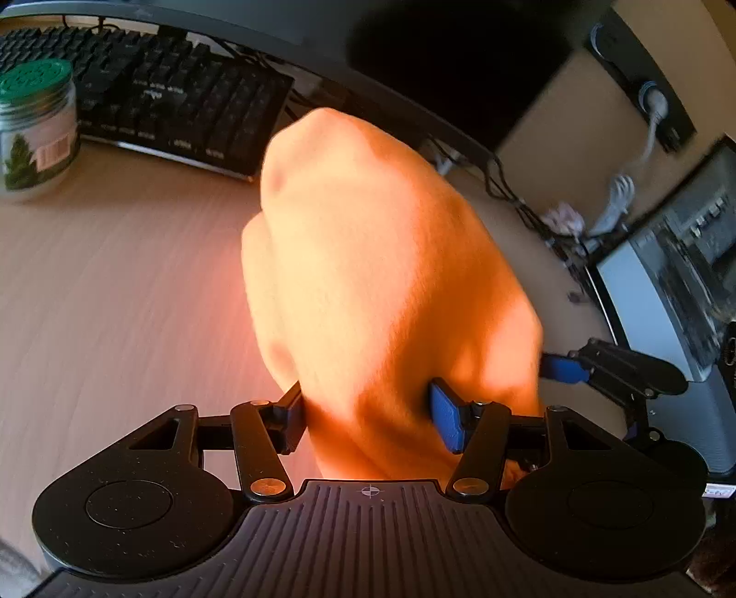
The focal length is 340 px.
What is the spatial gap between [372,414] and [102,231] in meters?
0.192

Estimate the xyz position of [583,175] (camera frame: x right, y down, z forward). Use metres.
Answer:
(0.354, -0.208, 0.465)

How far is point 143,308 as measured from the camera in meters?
0.153

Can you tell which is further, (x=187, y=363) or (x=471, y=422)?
(x=187, y=363)

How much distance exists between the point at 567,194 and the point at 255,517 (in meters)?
0.616

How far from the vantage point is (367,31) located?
0.201m

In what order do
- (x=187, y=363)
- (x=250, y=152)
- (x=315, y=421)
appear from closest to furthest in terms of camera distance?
(x=315, y=421), (x=187, y=363), (x=250, y=152)

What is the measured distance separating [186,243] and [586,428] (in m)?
0.222

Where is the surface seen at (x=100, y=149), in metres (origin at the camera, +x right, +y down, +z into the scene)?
(-0.216, -0.118, 0.183)

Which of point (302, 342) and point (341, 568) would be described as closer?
point (341, 568)

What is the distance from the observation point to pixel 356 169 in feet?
0.533

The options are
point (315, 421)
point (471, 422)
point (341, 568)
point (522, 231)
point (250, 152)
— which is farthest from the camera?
point (522, 231)

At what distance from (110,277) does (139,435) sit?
0.127 m

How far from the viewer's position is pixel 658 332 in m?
0.378

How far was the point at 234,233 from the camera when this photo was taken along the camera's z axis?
213mm

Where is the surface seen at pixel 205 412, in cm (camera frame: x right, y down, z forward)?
(-8.2, 5.5, 14.4)

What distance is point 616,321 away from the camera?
17.75 inches

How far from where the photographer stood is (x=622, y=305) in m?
0.449

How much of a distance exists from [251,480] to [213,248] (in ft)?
0.565

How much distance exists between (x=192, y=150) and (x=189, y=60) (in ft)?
0.332

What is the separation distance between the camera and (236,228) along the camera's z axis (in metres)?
0.216

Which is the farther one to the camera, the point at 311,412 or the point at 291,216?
the point at 291,216

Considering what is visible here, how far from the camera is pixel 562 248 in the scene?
0.527 metres
